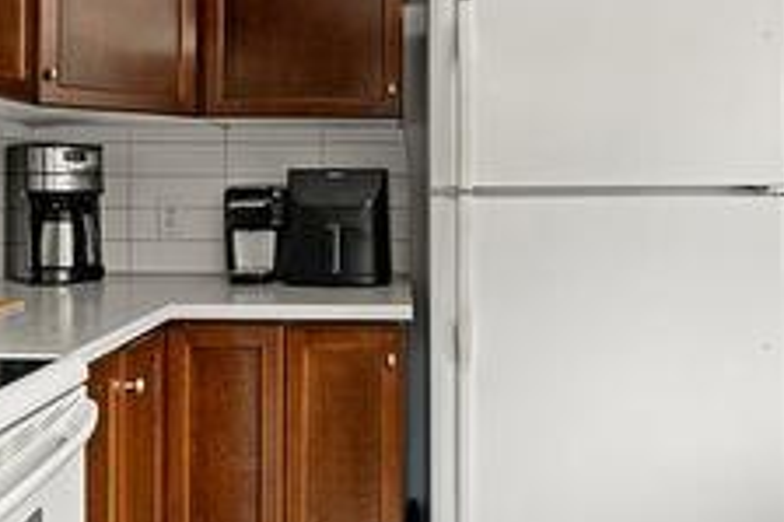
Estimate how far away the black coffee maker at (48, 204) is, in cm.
274.0
